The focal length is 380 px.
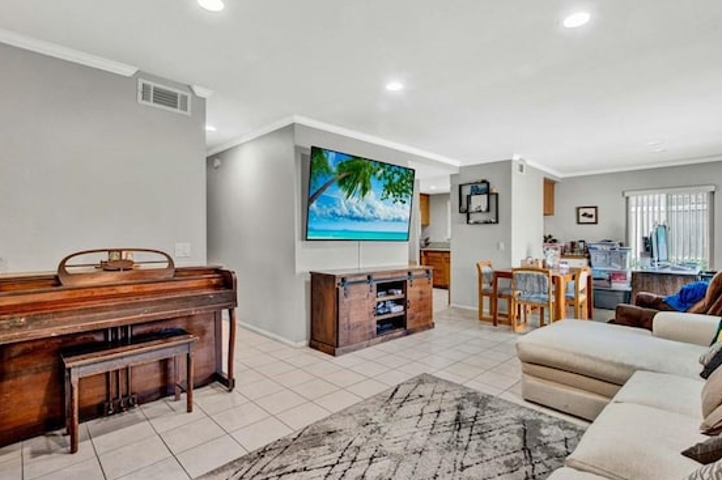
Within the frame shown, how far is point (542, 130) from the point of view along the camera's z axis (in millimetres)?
4705

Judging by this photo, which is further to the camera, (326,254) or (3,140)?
(326,254)

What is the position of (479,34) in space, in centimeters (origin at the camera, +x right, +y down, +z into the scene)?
(78, -136, 254)

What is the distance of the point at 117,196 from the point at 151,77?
3.35ft

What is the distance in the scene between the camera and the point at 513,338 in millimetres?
4645

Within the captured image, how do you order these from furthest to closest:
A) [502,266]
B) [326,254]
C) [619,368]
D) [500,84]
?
1. [502,266]
2. [326,254]
3. [500,84]
4. [619,368]

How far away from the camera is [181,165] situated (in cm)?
335

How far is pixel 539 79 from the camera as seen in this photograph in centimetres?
323

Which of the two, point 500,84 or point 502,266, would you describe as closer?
point 500,84

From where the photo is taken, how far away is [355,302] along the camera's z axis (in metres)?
4.15

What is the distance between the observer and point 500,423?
251 cm

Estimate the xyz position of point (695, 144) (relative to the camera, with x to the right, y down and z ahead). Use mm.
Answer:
(4751, -1356, 5417)

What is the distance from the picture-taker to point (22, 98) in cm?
265

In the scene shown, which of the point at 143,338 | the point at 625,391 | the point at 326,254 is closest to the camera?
the point at 625,391

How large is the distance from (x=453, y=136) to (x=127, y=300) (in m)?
4.05

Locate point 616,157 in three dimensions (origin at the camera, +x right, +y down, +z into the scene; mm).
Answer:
(4213, -1356, 6290)

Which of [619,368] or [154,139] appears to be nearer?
[619,368]

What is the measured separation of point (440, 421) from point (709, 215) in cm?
673

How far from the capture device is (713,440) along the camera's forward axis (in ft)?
4.15

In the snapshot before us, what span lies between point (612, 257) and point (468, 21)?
5.91m

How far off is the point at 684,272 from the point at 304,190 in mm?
5454

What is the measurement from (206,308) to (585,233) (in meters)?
7.49

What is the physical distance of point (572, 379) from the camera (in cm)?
256
